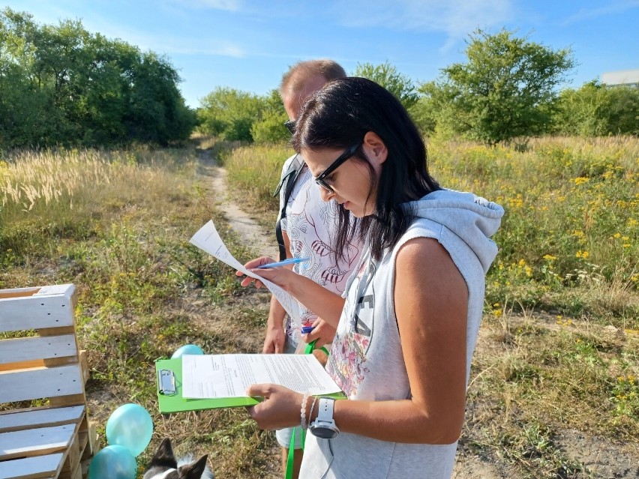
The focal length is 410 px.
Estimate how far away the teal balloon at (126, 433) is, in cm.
232.1
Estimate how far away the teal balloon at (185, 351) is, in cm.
300.8
